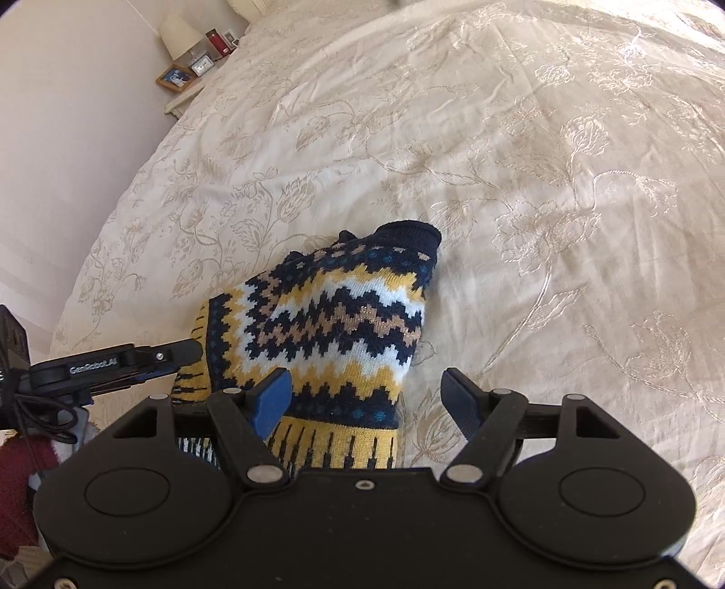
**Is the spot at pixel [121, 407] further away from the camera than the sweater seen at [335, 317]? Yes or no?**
Yes

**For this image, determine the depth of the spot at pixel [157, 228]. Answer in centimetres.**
48.8

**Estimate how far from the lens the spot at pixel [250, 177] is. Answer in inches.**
16.9

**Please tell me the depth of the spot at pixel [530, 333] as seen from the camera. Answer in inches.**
8.0

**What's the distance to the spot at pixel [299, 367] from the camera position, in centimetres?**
22.5

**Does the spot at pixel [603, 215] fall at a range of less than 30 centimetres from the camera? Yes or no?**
Yes

